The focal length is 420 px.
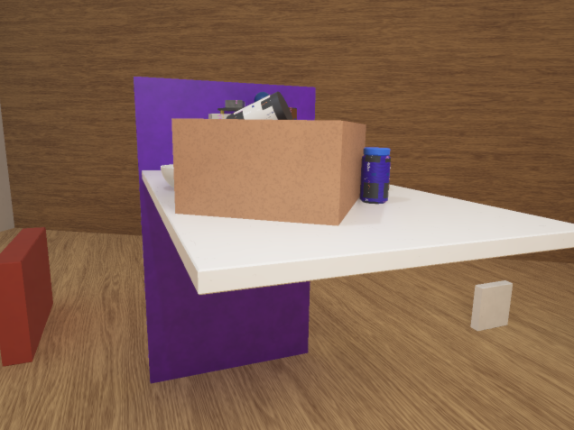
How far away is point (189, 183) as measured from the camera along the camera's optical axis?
2.481 feet

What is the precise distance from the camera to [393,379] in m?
1.74

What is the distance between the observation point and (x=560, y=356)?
6.363 feet

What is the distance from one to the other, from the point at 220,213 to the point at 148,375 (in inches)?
50.50

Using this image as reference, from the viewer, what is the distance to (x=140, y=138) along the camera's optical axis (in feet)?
4.94

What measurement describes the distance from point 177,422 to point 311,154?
1211mm

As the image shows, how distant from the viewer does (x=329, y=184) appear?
0.69 meters

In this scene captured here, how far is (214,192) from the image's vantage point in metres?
0.75

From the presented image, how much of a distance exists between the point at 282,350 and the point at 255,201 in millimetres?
1318

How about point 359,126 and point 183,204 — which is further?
point 359,126

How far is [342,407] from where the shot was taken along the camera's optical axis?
156.5 cm

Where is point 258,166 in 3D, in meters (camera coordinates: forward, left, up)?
(0.715, 0.048, 0.082)

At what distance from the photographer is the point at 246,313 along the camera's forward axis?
1789mm

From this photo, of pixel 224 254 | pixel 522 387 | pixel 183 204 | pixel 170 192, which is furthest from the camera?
pixel 522 387

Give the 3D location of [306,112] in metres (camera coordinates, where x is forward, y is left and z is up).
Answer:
(1.714, -0.079, 0.417)

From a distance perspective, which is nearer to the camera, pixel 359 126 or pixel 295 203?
pixel 295 203

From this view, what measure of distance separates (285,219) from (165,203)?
0.30 meters

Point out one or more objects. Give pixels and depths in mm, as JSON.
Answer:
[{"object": "jar", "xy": [374, 175], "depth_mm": 897}]
